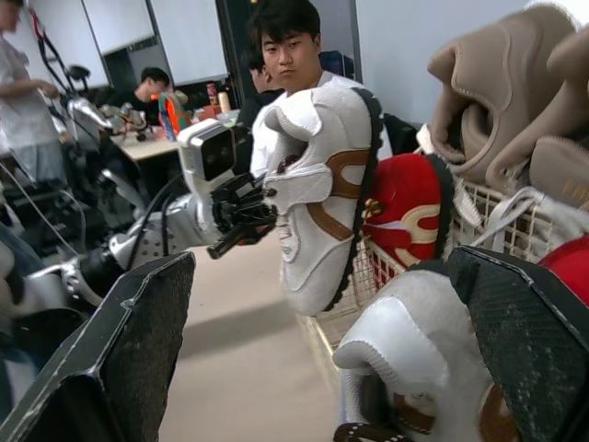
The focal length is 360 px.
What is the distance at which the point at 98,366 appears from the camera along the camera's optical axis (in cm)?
5.6

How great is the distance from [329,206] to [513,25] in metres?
0.152

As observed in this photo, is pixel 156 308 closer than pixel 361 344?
Yes

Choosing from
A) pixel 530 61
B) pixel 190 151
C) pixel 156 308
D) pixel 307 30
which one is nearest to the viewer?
pixel 156 308

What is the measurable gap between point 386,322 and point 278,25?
1013mm

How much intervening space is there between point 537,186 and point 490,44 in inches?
3.44

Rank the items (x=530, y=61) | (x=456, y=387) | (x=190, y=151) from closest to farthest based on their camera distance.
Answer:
(x=456, y=387) → (x=530, y=61) → (x=190, y=151)

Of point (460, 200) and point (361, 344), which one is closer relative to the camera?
point (361, 344)

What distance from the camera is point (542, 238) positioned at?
0.672 feet

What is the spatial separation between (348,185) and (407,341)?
130 millimetres

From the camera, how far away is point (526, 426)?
72 mm

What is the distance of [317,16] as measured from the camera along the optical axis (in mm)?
987

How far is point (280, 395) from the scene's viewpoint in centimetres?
33.5

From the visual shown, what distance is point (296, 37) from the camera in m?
0.969

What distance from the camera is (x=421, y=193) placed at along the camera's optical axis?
10.11 inches

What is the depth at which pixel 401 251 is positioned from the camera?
27.4 centimetres

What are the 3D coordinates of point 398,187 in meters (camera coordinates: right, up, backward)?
(0.077, 0.027, -0.258)

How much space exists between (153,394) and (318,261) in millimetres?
185

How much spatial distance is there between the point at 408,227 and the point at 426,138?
8.4 centimetres

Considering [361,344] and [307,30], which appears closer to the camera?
[361,344]

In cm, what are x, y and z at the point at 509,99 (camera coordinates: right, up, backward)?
(12.8, 7.4, -20.7)

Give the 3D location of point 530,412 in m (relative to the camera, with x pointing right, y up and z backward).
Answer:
(0.047, -0.037, -0.071)

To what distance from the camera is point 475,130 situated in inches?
10.00
